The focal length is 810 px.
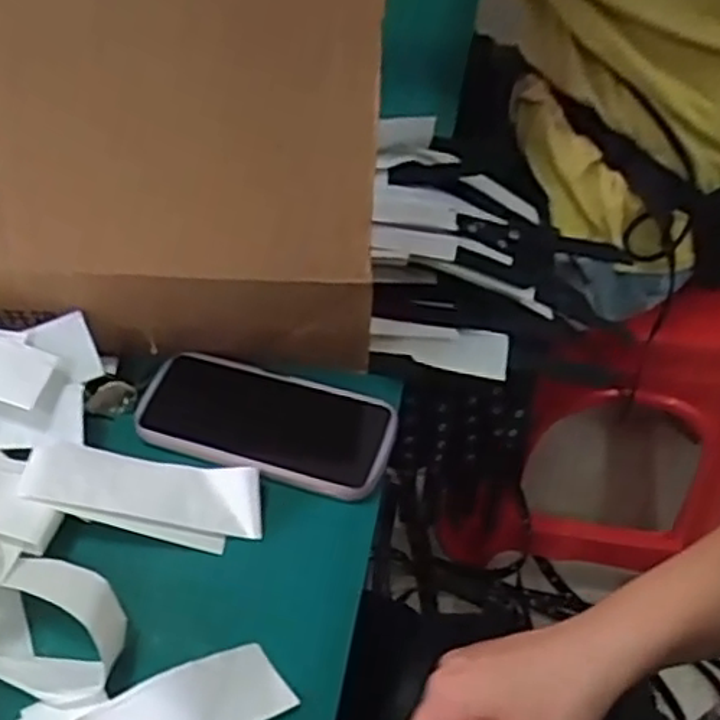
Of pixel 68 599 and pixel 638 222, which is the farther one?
pixel 638 222

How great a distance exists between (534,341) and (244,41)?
296 millimetres

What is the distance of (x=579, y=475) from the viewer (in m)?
1.495

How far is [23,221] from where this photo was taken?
0.504m

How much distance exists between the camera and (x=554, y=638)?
0.387 m

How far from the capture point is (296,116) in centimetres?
49.2

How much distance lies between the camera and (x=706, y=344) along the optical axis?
0.994m

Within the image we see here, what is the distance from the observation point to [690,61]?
831 mm

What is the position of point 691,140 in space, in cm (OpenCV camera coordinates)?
(30.5, -19.7, 86.9)

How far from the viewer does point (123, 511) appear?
1.574 feet

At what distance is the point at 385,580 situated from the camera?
1233 mm

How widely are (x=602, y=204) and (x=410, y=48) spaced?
26.5 centimetres

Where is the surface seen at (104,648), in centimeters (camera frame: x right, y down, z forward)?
(-13.9, 15.7, 41.1)

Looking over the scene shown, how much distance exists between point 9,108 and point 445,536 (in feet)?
3.081

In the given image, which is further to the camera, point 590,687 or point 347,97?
point 347,97

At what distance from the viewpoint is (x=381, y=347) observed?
0.616m

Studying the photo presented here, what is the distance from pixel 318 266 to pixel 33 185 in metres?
0.180

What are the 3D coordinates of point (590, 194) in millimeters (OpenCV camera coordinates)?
(225, -158, 902)

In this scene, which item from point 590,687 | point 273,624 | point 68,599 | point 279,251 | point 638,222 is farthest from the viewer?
point 638,222

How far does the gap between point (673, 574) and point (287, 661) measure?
20.4 centimetres

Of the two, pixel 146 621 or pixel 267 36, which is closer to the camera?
pixel 146 621

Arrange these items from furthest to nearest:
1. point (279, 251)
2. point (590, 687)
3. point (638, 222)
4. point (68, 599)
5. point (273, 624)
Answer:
point (638, 222)
point (279, 251)
point (273, 624)
point (68, 599)
point (590, 687)

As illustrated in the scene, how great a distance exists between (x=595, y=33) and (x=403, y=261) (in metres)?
0.323
